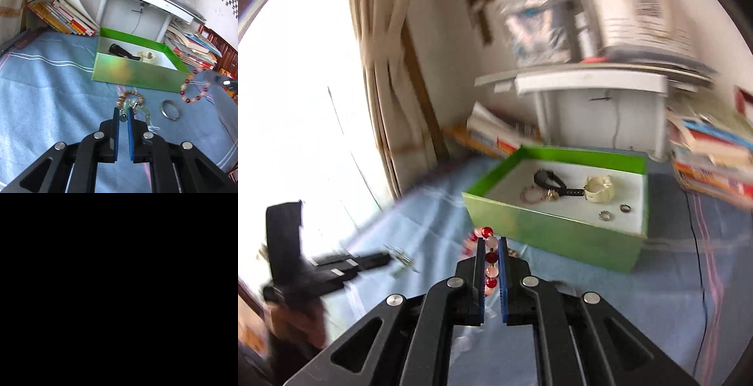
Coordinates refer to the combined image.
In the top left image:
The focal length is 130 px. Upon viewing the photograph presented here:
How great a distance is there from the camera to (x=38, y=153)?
14.3 cm

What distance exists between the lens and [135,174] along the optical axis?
16.5 cm

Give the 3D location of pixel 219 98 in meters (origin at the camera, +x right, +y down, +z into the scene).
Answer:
(0.445, 0.028, 0.432)

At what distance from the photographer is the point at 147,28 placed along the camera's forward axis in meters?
0.618

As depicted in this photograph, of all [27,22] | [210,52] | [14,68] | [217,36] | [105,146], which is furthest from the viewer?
[217,36]

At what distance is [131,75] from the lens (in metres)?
0.288

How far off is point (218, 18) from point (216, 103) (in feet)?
2.495

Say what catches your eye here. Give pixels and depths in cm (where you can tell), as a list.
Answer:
- silver bangle [171,112]
- green bead bracelet [135,111]
- blue cloth [40,92]: 21.5 cm

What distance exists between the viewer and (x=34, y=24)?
0.359 meters

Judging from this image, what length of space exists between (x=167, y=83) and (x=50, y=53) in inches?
13.24

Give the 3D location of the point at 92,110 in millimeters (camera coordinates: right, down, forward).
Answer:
(-50, 26, 231)

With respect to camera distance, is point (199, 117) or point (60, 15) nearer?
point (199, 117)

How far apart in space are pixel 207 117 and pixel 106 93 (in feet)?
1.012

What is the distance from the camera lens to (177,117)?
28.2cm

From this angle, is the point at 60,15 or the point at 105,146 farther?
the point at 60,15

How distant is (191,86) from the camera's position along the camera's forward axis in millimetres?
422

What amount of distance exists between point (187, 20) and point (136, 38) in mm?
203

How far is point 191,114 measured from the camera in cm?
30.6
